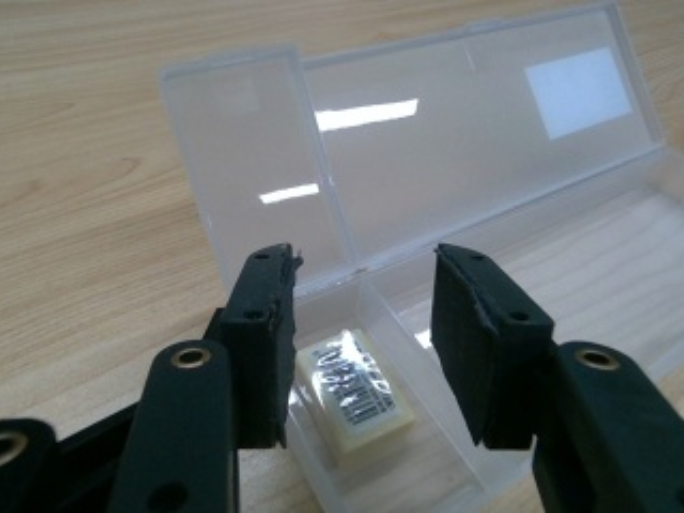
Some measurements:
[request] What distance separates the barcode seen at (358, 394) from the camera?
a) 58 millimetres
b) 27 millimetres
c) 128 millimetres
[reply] c)
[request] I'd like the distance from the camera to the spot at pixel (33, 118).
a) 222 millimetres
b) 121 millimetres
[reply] a)
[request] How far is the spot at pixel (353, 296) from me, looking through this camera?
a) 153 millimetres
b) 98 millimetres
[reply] a)
